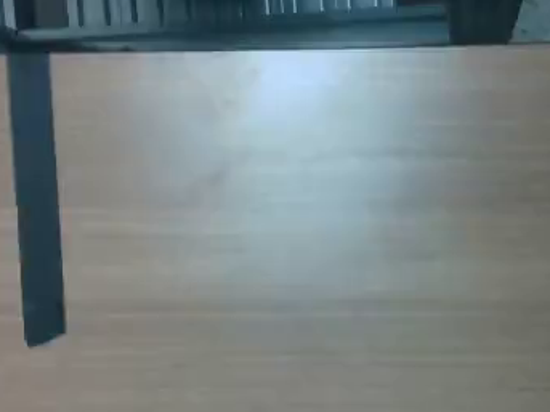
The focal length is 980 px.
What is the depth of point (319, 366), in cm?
53.2
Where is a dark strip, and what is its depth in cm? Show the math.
Position in the image: (37, 197)
Edge pixels: (27, 51), (46, 342)
Apparent span = √((46 − 27)² + (342 − 51)²) = 292 px
True span ≈ 15.7 cm
Depth = focal length × true span ÷ apparent span = 980 × 15.7 ÷ 292 = 52.7 cm
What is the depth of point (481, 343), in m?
0.524
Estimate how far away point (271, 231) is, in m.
0.526
